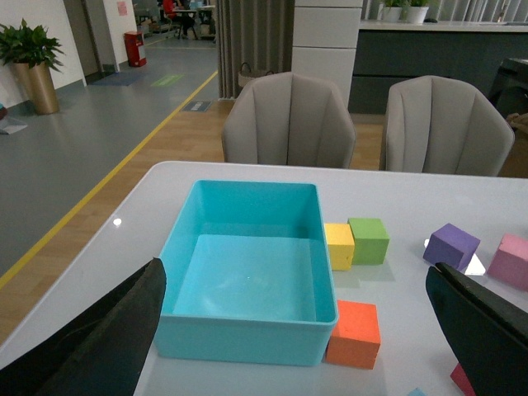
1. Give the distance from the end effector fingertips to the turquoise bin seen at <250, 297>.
roughly 0.443 metres
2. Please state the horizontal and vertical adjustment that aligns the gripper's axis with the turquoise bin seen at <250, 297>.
0.029 metres left, 0.323 metres down
